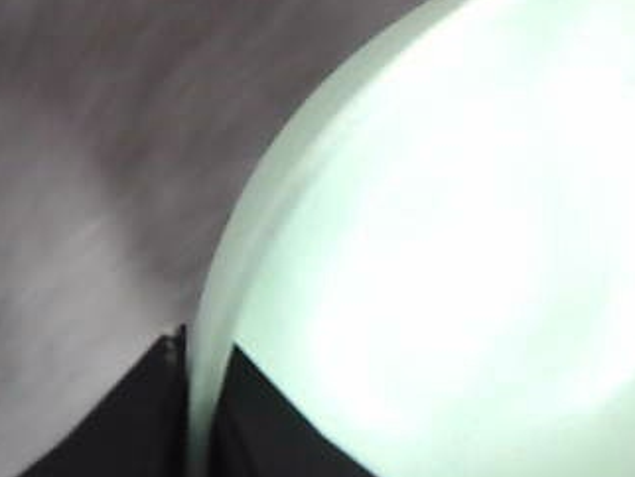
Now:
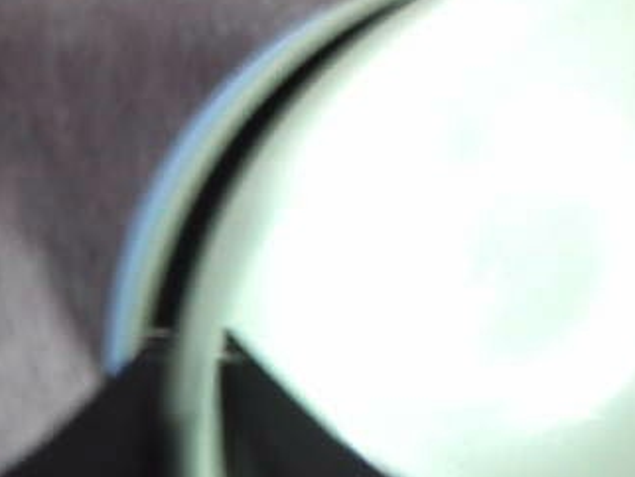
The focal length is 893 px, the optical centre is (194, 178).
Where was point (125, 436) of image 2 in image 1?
on the gripper
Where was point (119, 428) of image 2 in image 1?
on the gripper
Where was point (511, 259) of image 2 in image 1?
out of view
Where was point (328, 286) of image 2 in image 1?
out of view
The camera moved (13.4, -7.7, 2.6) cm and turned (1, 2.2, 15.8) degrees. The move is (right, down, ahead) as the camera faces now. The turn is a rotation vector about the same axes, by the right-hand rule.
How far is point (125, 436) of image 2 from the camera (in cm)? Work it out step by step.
In image 1: it moves with the camera, so can't triangulate
Estimated depth ≈ 9.7 cm
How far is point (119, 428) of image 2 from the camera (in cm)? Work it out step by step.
In image 1: it moves with the camera, so can't triangulate
Estimated depth ≈ 9.8 cm
